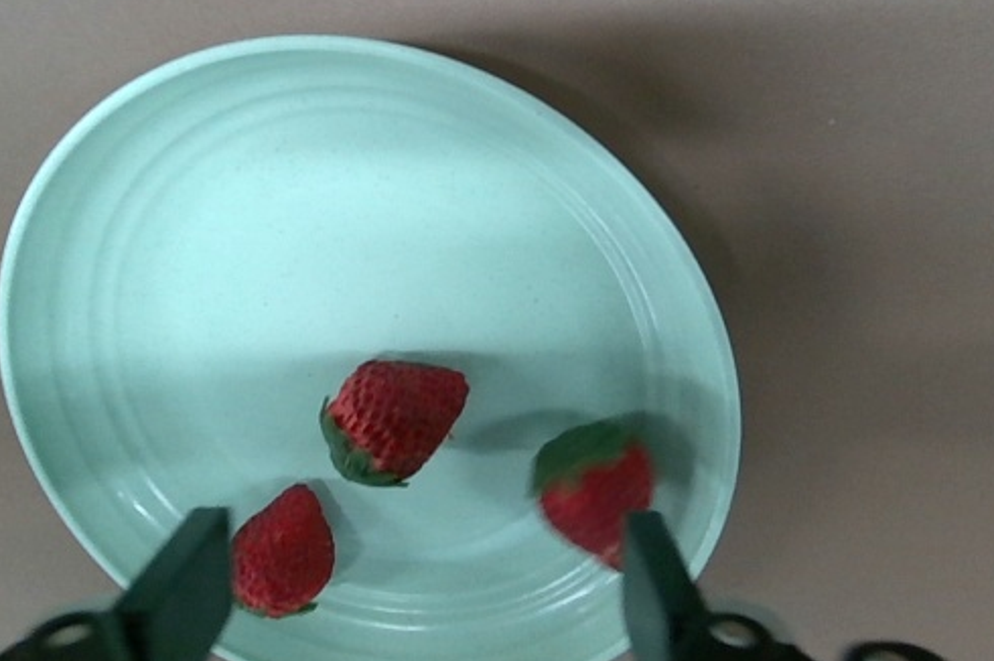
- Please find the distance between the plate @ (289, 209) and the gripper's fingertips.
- Around 93 millimeters to the plate @ (289, 209).
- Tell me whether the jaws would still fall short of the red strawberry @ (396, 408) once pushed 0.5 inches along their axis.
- yes
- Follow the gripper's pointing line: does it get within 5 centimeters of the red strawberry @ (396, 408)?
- yes
